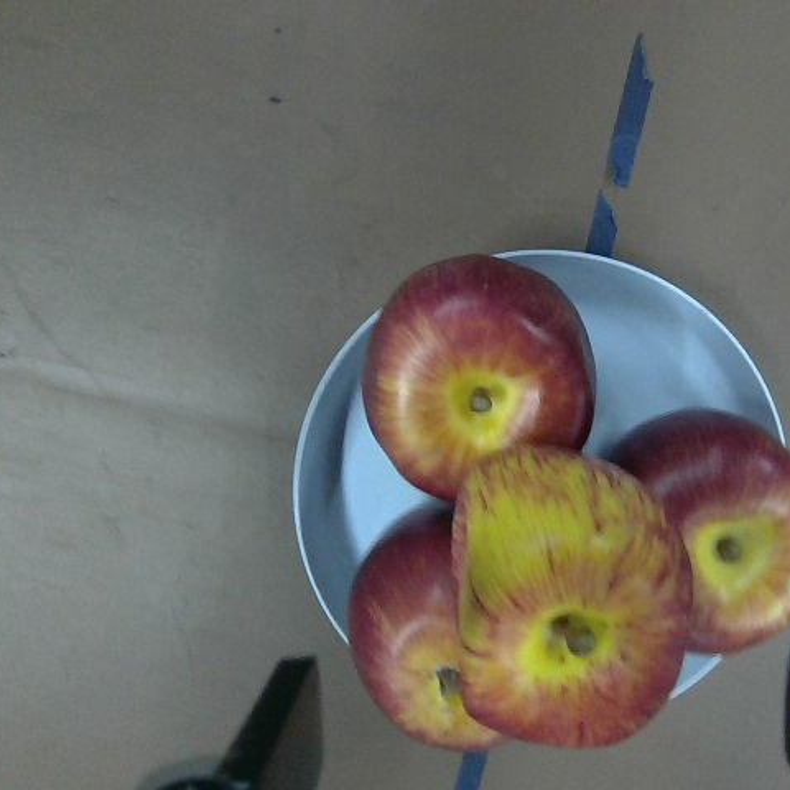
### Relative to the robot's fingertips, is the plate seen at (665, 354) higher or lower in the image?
higher

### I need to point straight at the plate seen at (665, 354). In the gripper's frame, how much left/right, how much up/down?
53 millimetres right and 58 millimetres up

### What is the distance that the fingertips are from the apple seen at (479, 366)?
92 millimetres

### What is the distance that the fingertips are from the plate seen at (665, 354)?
156 millimetres

